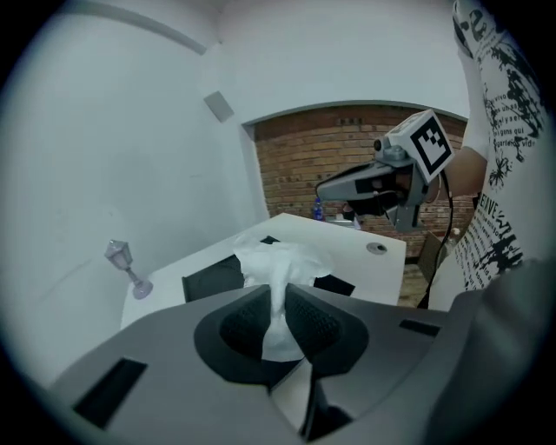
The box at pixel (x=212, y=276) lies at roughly 28 centimeters from the camera.
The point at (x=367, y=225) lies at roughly 117 centimeters from the camera.
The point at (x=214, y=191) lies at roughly 96 centimeters from the camera.
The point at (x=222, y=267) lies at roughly 30 centimeters from the camera.
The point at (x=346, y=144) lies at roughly 97 centimeters from the camera.
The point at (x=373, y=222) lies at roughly 114 centimeters from the camera.
